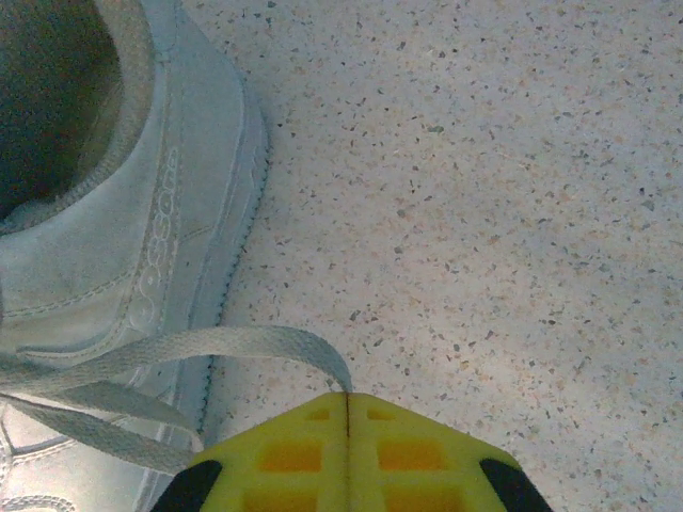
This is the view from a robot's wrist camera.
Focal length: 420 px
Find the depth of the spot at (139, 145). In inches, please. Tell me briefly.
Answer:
From the lens, the spot at (139, 145) is about 4.6 inches away.
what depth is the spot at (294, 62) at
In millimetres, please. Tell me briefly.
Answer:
From where the picture was taken, the spot at (294, 62) is about 210 millimetres away.
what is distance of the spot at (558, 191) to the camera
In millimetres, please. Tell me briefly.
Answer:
Looking through the camera, the spot at (558, 191) is about 191 millimetres away.
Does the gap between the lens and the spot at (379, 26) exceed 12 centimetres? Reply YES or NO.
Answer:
YES
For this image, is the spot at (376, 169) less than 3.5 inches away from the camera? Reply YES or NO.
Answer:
NO
